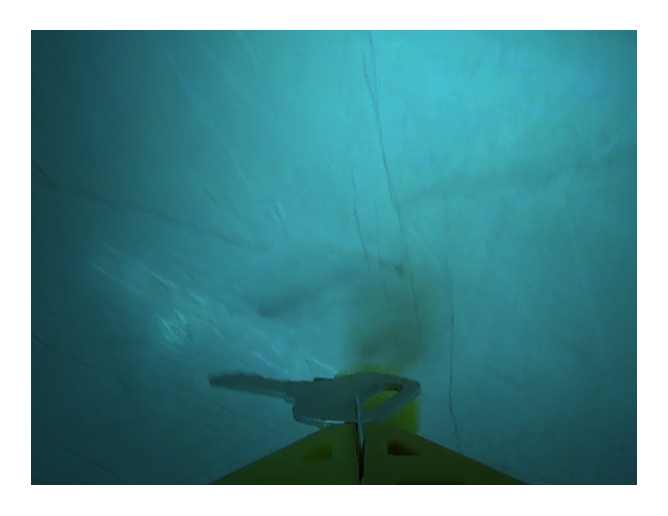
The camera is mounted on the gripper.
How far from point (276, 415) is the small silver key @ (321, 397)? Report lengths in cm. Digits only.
1.6
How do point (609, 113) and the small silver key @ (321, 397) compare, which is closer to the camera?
point (609, 113)
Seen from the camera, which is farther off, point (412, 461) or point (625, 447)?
point (625, 447)
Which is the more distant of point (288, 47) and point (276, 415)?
point (276, 415)
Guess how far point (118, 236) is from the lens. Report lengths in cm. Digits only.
14.3
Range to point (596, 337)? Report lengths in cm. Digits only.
13.3
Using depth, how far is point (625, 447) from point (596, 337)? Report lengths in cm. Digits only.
3.5
